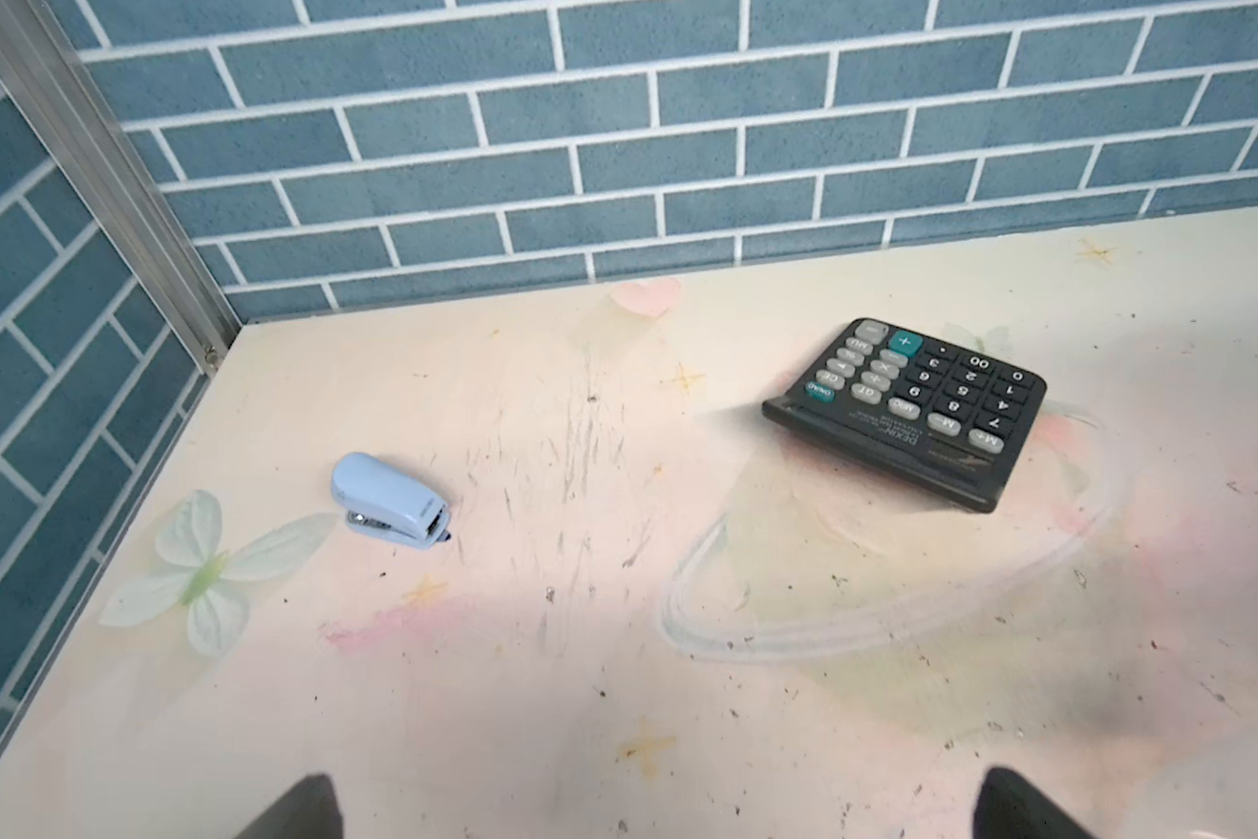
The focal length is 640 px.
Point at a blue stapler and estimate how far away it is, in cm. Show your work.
Pixel: (393, 507)
Edges: (331, 478), (450, 537)
Span in the image = √((450 − 331)² + (537 − 478)²) = 133 px
Physical span ≈ 6.5 cm
Depth = focal length × physical span / span in the image = 640 × 6.5 / 133 = 31.3 cm
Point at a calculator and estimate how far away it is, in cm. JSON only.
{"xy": [902, 400], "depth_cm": 35.3}
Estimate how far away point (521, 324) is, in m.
0.465
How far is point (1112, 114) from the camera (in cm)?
48.1
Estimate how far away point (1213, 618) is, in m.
0.281
